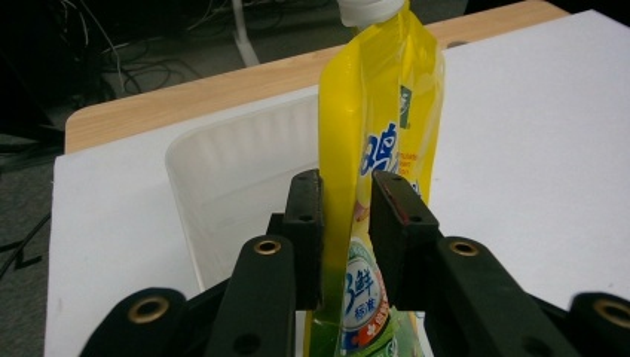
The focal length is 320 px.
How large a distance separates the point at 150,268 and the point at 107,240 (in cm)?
5.0

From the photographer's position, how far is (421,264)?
78mm

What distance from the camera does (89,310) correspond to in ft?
0.775

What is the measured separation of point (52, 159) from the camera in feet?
3.781

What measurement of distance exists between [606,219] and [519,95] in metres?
0.173

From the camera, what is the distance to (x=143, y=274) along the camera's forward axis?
25.4 centimetres

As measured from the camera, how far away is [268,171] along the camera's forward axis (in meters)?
0.268

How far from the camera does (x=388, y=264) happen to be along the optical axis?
0.086 m

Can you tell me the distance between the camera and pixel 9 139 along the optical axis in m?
1.142

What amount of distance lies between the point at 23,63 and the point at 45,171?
391 mm

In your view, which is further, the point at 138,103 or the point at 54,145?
the point at 54,145

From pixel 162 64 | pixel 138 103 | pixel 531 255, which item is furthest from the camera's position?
pixel 162 64

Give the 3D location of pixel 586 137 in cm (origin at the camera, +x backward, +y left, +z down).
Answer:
(-34.9, -29.5, -4.5)

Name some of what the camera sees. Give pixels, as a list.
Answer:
- yellow pouch [379,125]

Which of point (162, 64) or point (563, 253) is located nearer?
point (563, 253)

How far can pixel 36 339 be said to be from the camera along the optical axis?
0.799 metres

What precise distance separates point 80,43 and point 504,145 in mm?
1653

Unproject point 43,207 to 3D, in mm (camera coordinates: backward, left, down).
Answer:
(-1036, 879, 93)
